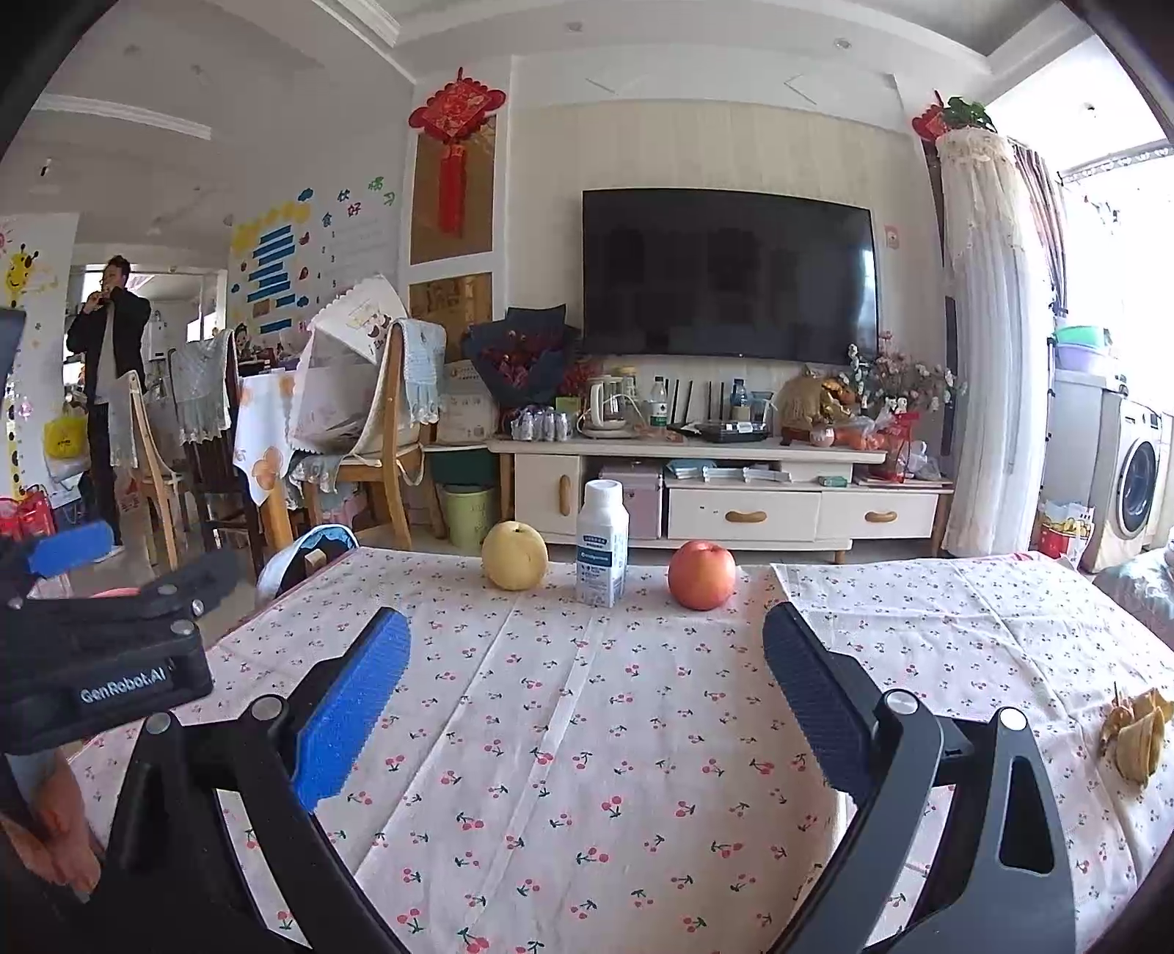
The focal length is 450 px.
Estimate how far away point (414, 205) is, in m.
1.72
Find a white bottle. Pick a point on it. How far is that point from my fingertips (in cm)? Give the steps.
Where the fingertips would meet: at (594, 610), depth: about 12.9 cm
White bottle: at (601, 561), depth: about 48.1 cm
Ahead = object depth - fingertip depth = 48.1 - 12.9 = 35.2 cm
Right of the fingertips: about 1.1 cm
Down from the fingertips: about 4.5 cm
Straight-line distance = sqrt(ahead^2 + right^2 + down^2) = sqrt(35.2^2 + 1.1^2 + 4.5^2) = 35.5 cm
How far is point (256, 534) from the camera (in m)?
1.35
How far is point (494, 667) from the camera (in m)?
0.38
